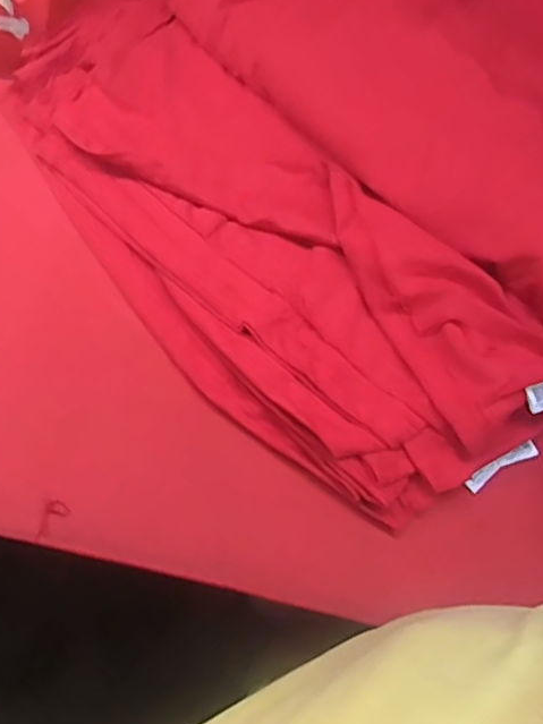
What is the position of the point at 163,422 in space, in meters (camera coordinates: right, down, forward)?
(-0.089, 0.049, 0.530)

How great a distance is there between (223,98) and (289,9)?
3.78 inches

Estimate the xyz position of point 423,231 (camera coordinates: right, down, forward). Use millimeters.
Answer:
(126, -108, 535)

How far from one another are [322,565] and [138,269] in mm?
287

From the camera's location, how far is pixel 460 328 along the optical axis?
0.507m

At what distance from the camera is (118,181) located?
0.570m

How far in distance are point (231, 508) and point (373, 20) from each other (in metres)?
0.439

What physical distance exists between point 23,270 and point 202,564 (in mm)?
298

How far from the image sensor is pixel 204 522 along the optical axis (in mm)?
509

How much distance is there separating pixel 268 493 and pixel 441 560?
0.142m

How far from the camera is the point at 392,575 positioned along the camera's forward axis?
502 mm

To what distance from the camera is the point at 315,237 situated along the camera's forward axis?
1.803 ft

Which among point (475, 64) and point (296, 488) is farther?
point (475, 64)

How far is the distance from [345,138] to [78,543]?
16.04 inches

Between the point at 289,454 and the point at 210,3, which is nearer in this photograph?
the point at 289,454

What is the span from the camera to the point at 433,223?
1.766 feet

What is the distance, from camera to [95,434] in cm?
52.5

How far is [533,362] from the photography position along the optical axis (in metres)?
0.507

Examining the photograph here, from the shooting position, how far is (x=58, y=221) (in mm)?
571

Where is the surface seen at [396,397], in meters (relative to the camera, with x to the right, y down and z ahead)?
(0.098, 0.028, 0.514)

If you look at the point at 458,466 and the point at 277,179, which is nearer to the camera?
the point at 458,466
